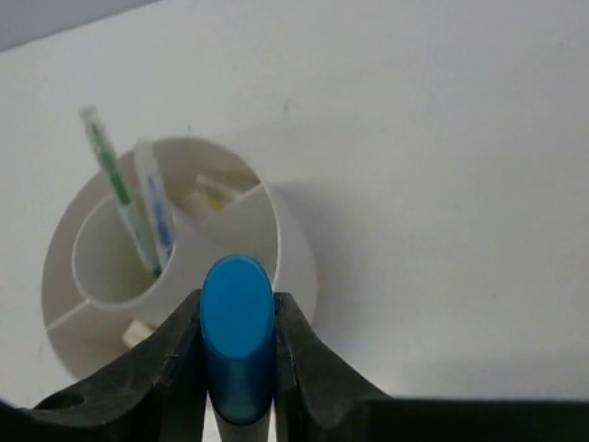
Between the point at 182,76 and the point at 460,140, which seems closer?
the point at 460,140

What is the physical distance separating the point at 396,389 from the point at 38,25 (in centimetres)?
46.2

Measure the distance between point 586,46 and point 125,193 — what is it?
293 millimetres

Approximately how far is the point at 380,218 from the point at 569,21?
17.5 cm

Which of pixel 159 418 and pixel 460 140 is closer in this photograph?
pixel 159 418

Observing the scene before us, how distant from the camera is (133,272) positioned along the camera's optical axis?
0.957 feet

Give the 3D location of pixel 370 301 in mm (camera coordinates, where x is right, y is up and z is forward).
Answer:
(46, -49, 329)

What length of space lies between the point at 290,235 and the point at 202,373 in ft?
0.621

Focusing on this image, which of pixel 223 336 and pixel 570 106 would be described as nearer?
pixel 223 336

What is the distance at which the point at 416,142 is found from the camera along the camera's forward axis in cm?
35.7

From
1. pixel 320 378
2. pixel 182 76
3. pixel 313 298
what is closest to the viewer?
pixel 320 378

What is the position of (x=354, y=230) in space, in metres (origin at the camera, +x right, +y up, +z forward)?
(0.038, -0.006, 0.349)

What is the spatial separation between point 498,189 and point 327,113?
0.424ft

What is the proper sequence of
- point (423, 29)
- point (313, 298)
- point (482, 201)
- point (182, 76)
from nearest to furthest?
point (313, 298) → point (482, 201) → point (423, 29) → point (182, 76)

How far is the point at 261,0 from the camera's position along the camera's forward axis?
447 mm

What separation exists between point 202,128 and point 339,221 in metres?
0.142

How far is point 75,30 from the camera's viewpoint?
513mm

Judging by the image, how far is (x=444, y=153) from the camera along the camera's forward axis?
0.348 meters

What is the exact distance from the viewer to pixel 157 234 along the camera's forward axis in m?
0.247

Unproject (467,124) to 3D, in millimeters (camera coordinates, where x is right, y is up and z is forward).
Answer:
(110, 62, 350)

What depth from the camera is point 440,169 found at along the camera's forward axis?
34.5 centimetres

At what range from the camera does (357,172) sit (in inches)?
14.30

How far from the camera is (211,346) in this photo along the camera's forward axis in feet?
0.338
